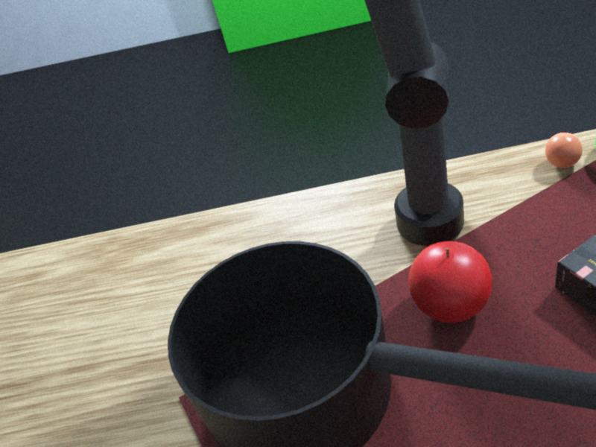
Next: the point at (285, 355) or the point at (179, 289), which is closer to the camera?
The point at (285, 355).

Pick the farther one: the point at (208, 97) or the pot at (308, 344).
The point at (208, 97).

Which is the far one, the point at (325, 279) or the ball at (563, 150)?
The ball at (563, 150).

Which object has the greater depth, the point at (235, 45) or the point at (77, 189)?
The point at (235, 45).

I need the actual distance from the point at (47, 423) to the pot at (308, 344), not the on-screen one.
~9.9 inches.

Between the point at (77, 189) and the ball at (563, 150), how far is it?
~75.0 inches.

